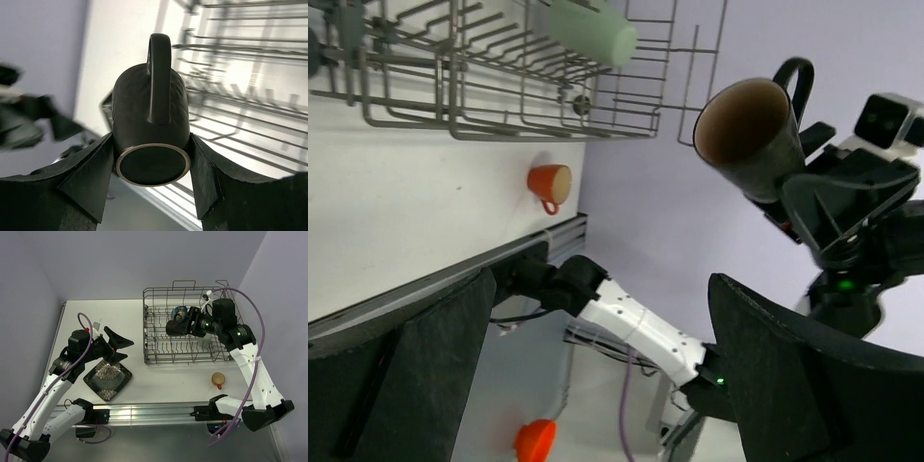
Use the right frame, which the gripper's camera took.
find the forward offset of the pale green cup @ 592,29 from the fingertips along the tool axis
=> 41.0 cm.
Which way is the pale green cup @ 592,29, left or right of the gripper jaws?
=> Left.
